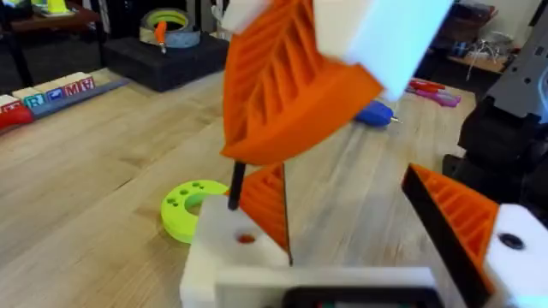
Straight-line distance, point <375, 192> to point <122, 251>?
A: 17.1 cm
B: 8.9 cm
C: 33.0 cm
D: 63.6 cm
C
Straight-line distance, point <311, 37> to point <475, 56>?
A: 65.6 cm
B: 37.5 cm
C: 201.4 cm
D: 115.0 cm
C
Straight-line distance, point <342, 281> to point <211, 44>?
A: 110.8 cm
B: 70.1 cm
B
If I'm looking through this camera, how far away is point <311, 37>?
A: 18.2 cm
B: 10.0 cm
B
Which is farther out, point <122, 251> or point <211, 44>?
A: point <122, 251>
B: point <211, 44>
B
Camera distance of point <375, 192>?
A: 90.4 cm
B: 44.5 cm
B
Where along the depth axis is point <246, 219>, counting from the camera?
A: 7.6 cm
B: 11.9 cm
B
